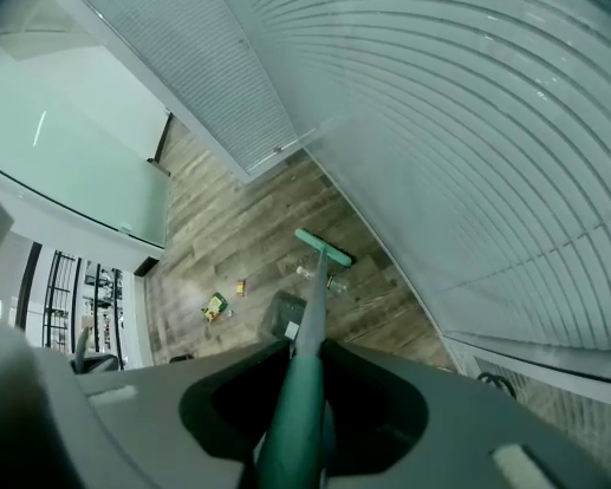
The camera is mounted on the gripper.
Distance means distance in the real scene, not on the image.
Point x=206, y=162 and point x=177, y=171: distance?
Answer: About 0.515 metres.
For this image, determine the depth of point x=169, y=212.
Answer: Around 1.411 metres.
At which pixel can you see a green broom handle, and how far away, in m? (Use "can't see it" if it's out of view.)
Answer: x=310, y=339, 0.102 metres
